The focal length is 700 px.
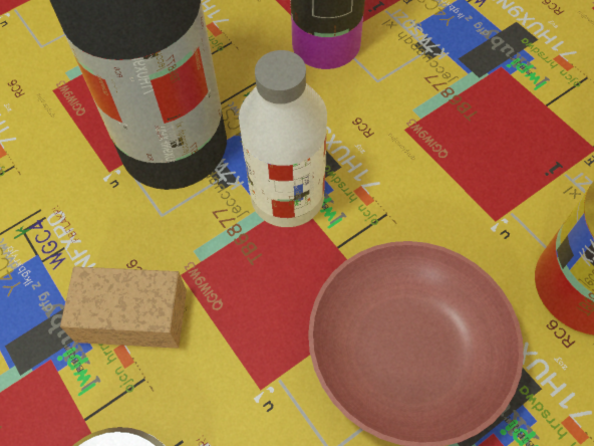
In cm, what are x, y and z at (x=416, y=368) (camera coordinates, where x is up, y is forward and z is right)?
(-9.7, 47.2, 8.0)

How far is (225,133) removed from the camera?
0.552 metres

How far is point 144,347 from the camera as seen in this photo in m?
0.485

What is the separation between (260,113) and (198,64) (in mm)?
59

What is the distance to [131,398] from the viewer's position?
469mm

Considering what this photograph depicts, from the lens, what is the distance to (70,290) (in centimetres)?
46.5

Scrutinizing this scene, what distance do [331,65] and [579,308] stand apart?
10.83 inches

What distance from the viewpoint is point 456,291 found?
19.17 inches

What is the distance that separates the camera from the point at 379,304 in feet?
1.615

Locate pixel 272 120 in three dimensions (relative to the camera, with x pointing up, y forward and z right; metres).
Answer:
(0.062, 0.420, -0.015)

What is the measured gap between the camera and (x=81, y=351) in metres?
0.484

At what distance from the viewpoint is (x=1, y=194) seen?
54.2 centimetres

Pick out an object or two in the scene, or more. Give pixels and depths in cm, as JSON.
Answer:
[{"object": "bottle", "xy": [284, 142], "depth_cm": 42.8}, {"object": "bowl", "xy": [415, 344], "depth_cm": 47.9}]

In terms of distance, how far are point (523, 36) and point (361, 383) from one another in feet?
1.103

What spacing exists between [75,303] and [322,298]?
0.542 feet
